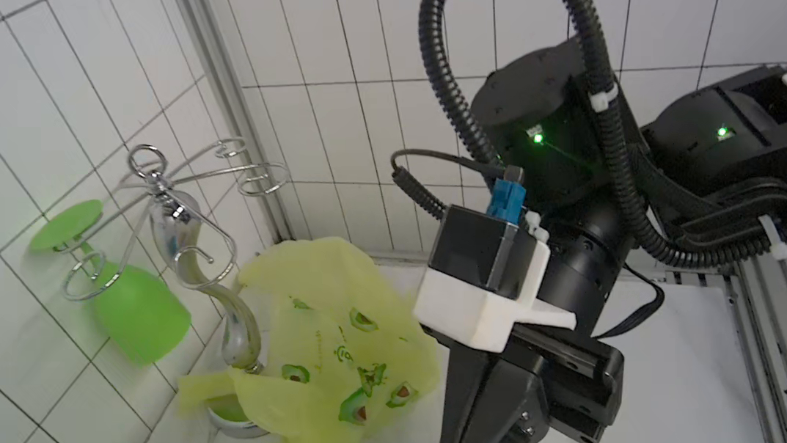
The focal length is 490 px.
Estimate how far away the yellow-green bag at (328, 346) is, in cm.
55.5
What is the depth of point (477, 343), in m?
0.187
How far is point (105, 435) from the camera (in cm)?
59.7
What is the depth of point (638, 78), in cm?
56.0
